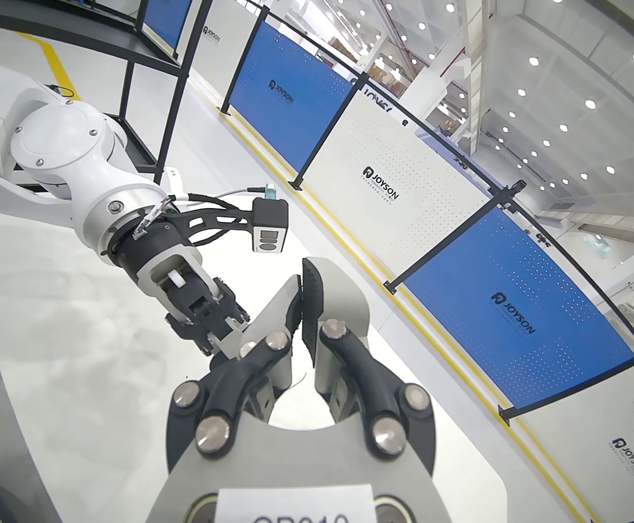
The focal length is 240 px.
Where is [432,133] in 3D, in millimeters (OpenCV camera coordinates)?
(760, -746, 1481)

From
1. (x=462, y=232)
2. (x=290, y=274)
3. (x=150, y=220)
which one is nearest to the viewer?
(x=150, y=220)

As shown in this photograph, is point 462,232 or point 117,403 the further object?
point 462,232

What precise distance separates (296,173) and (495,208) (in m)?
1.355

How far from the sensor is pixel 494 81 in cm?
451.5

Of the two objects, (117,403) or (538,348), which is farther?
(538,348)

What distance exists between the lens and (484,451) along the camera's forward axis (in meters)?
1.545

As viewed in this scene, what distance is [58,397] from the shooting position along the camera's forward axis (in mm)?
220

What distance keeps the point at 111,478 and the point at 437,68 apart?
5.802m

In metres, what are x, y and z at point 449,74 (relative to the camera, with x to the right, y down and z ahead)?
(2.509, -3.210, 4.152)

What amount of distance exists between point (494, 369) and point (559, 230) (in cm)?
463.4

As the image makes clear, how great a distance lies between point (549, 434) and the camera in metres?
1.806

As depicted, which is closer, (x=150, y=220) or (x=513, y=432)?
(x=150, y=220)

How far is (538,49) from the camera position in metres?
3.380

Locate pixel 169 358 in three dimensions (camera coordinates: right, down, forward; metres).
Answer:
(-0.178, 0.133, 0.307)

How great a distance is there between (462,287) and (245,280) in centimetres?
156.7

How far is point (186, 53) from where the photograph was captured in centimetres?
59.5

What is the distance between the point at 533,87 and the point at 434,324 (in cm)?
505.8

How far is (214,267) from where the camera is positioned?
1.445 feet

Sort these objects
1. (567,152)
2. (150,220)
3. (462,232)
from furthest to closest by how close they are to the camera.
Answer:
1. (567,152)
2. (462,232)
3. (150,220)

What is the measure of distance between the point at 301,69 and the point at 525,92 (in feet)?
16.354

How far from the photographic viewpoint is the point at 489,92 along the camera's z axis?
4820 millimetres

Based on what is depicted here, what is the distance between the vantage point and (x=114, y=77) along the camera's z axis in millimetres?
1543
